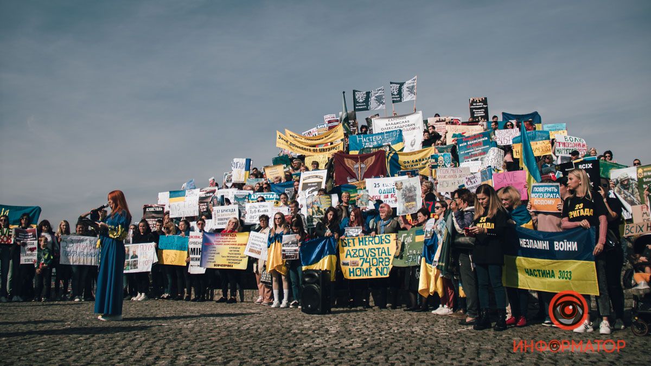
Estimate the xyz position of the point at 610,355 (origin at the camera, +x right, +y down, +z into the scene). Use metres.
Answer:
(3.08, 1.87, 5.73)

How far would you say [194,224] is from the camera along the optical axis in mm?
17578

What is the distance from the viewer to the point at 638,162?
1719 centimetres

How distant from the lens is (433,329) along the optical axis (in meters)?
7.72

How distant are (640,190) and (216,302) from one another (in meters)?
10.9

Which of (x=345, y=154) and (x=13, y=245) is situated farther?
(x=345, y=154)

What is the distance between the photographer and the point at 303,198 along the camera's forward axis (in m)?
17.4

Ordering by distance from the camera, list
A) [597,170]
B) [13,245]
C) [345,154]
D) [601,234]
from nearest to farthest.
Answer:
[601,234], [597,170], [13,245], [345,154]

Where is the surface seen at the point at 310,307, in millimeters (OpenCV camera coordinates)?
(-290, 2423, 10281)

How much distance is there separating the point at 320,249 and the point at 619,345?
6.42 meters

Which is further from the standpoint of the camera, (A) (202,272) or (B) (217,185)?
(B) (217,185)

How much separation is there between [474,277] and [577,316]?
1.52 metres

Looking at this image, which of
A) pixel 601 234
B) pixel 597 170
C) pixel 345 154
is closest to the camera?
pixel 601 234

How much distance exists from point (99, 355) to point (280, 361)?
7.04 ft

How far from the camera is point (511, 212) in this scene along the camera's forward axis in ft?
29.2

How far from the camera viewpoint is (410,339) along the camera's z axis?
22.7ft

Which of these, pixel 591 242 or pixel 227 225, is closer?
pixel 591 242

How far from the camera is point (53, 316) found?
33.6 feet

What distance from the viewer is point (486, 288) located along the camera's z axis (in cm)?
788

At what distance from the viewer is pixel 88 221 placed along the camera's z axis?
1025 centimetres

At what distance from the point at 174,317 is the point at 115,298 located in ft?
3.85

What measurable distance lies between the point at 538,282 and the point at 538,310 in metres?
1.61

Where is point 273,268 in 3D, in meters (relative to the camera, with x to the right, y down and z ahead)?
(-1.21, 1.97, 12.23)
